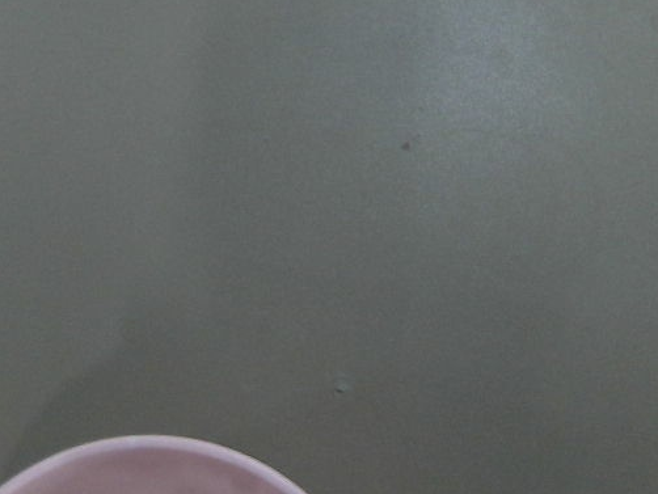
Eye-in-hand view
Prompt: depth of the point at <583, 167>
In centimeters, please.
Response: roughly 23.1 centimeters

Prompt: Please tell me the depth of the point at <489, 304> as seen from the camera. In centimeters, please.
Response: roughly 22.3 centimeters

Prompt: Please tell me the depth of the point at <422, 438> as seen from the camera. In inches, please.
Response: roughly 8.4 inches

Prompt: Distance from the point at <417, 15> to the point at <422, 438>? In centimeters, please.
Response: roughly 16.5 centimeters

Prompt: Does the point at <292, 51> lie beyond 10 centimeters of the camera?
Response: yes

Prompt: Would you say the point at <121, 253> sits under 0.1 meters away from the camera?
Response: no

